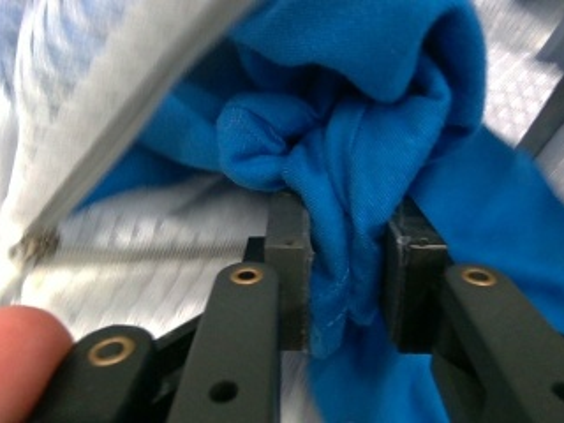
distance camera the blue cloth at 367,106
3.6 in

what is distance of the spot at pixel 408,349 to the camera
3.1 in

How far is the spot at pixel 289,106 from where the picture was taken?
4.0 in

Distance from camera: which is greater, the spot at pixel 483,376 or the spot at pixel 420,111?
the spot at pixel 420,111

Please determine how far apart the blue cloth at 367,106 and the spot at pixel 408,349 are.
2.2 in

